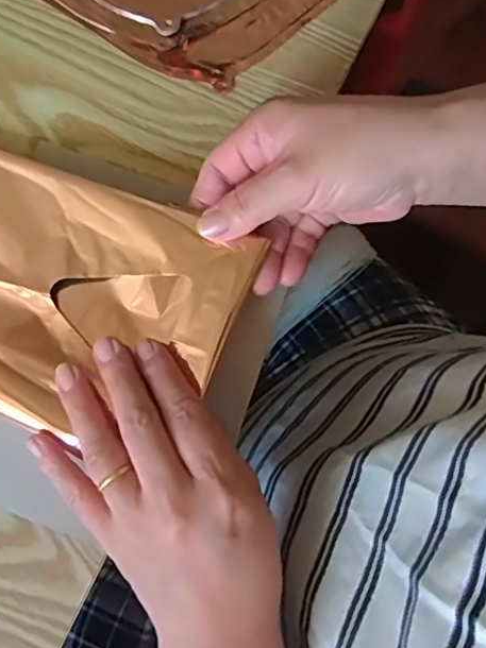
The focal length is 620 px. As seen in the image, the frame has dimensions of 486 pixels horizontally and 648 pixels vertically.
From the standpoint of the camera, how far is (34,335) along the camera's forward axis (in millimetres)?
316

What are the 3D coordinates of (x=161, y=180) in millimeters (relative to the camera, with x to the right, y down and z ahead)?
(-48, -85, 354)

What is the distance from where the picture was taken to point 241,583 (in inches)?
11.06

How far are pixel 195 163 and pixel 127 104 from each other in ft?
0.187

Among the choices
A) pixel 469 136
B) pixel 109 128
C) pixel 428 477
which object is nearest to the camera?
pixel 469 136

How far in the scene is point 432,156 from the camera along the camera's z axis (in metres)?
0.272

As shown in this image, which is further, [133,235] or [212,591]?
[133,235]

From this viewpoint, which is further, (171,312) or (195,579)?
(171,312)

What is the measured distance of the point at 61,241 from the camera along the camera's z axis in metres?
0.323

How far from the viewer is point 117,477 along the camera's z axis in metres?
0.283

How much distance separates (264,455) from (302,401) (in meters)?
0.048

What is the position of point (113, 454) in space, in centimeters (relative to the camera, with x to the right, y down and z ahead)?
(-5.9, 5.7, 28.5)

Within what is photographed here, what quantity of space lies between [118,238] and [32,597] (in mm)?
181

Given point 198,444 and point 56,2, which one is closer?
point 198,444

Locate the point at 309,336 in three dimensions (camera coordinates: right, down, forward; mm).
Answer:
(57, 8, 559)

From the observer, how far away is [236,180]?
31.6 cm

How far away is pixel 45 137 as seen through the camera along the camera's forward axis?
0.353 m

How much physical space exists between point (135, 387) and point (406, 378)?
169 millimetres

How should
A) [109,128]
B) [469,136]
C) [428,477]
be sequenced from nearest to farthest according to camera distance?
[469,136] < [428,477] < [109,128]

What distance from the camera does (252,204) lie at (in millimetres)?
288

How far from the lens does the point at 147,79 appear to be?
1.203 ft

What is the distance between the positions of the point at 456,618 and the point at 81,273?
22.1 centimetres

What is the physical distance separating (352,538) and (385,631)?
0.047 metres
